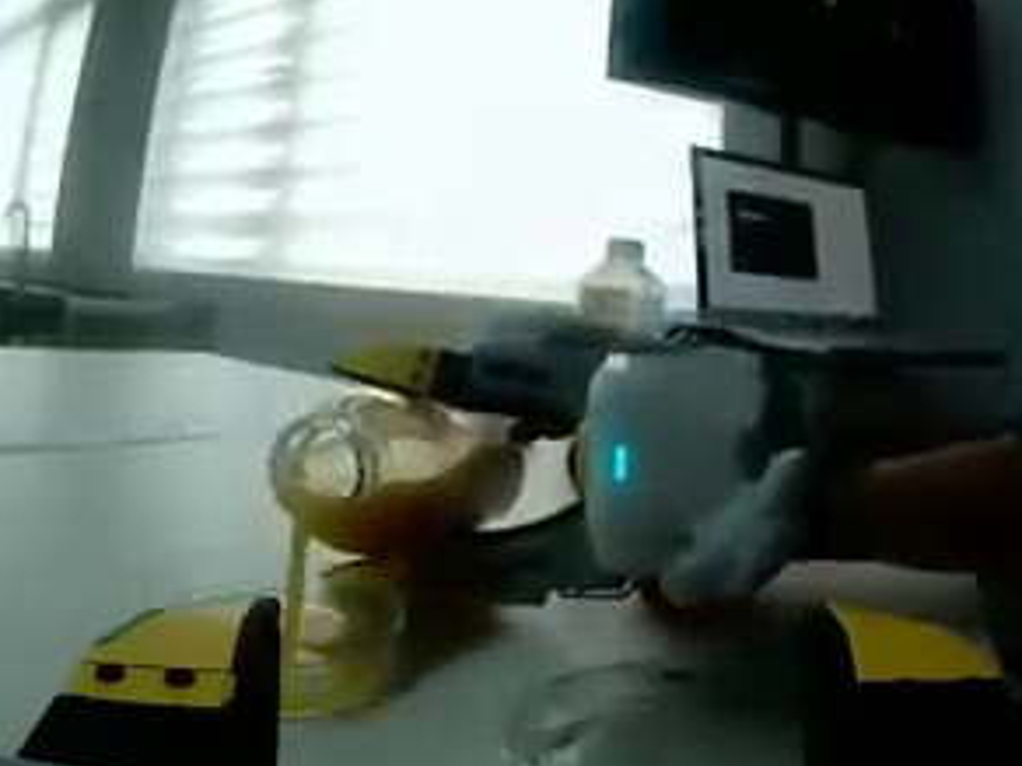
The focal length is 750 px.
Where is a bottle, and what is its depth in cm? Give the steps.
Location: (621, 295)
Endpoints: (585, 274), (667, 294)
Apparent size = √((667 − 585)² + (294 − 274)²) = 84 px
Physical size ≈ 8.8 cm
Distance = focal length × physical size ÷ apparent size = 750 × 8.8 ÷ 84 = 78.6 cm
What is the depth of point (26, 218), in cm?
259.7
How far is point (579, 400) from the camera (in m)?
0.30
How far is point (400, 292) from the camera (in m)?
1.66
